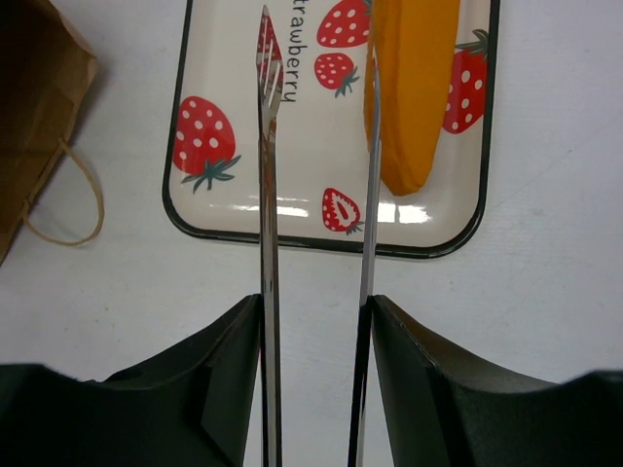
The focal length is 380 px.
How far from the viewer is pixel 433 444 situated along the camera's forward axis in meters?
0.073

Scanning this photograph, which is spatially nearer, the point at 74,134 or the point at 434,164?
the point at 434,164

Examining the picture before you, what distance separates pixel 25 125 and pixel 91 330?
8.78 inches

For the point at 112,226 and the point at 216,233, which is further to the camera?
the point at 112,226

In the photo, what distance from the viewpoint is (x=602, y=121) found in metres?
0.274

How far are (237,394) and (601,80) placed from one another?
32.8cm

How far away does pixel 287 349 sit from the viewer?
314mm

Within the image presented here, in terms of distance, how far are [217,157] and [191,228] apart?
0.222ft

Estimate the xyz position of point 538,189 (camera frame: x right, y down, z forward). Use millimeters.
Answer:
(162, -37, 280)

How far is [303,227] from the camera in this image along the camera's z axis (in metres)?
0.317

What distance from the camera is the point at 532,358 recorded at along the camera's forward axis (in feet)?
0.890

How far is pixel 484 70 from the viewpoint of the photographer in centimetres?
28.8

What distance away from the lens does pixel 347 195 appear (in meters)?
0.311

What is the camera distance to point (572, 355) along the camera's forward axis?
26.6 cm

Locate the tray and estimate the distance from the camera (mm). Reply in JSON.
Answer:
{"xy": [185, 209], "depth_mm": 340}

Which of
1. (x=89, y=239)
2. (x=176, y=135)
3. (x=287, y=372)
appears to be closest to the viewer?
(x=287, y=372)

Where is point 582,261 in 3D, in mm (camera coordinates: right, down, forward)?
(187, 15, 269)

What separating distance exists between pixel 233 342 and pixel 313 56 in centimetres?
29.6
